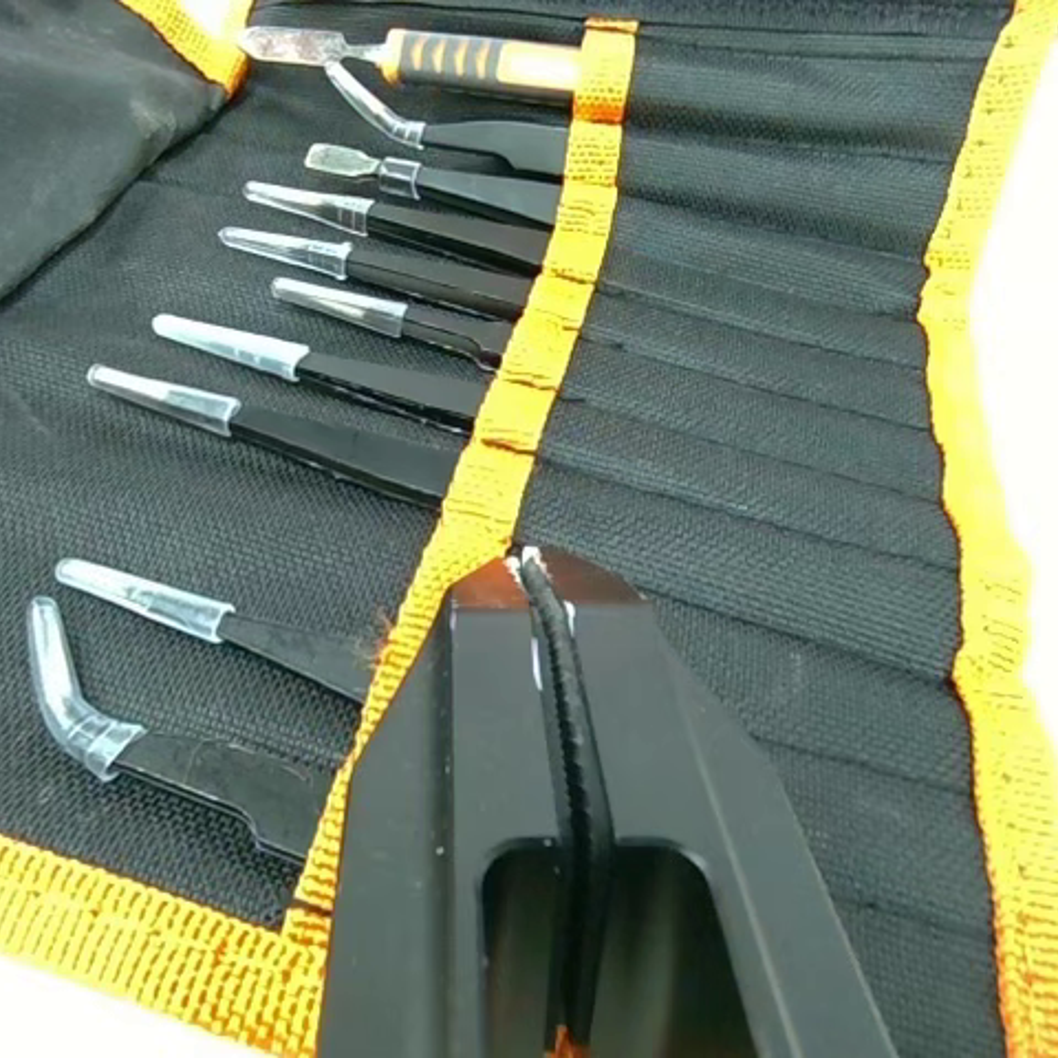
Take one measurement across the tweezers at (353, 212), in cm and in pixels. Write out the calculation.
Physical size: about 5.9 cm
Endpoints: (245, 189), (542, 254)
Size in the image = sqrt((542 - 245)^2 + (254 - 189)^2) = 304 px
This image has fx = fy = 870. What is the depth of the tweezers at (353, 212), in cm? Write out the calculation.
Distance = focal length * physical size / size in the image = 870 * 5.9 / 304 = 16.9 cm
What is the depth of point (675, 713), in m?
0.07
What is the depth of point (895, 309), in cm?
15.0
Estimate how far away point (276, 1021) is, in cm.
8.1
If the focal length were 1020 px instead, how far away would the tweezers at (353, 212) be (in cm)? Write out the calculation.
Distance = focal length * physical size / size in the image = 1020 * 5.9 / 304 = 19.8 cm
